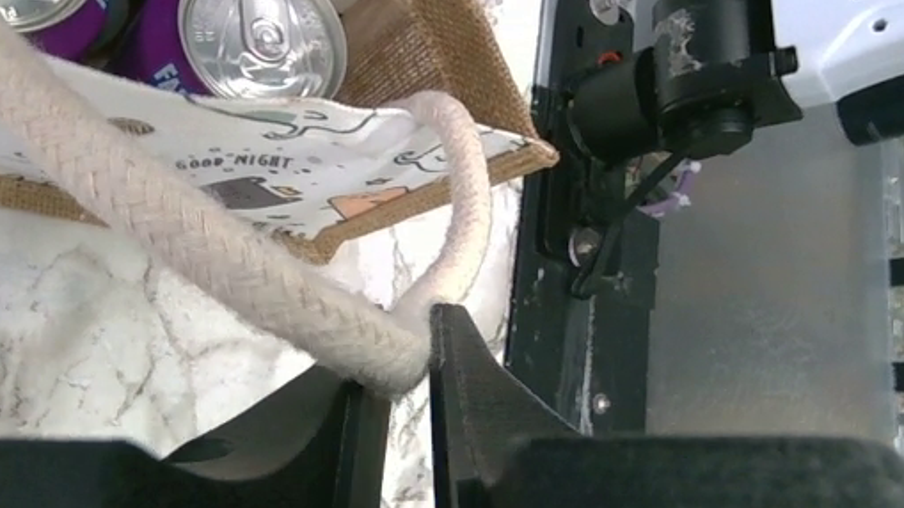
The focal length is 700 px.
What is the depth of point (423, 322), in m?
0.12
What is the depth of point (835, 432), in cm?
61.2
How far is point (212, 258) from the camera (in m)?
0.10
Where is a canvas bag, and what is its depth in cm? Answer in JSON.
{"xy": [421, 36], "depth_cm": 23.6}
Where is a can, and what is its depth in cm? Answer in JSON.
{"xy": [235, 27], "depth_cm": 20.5}
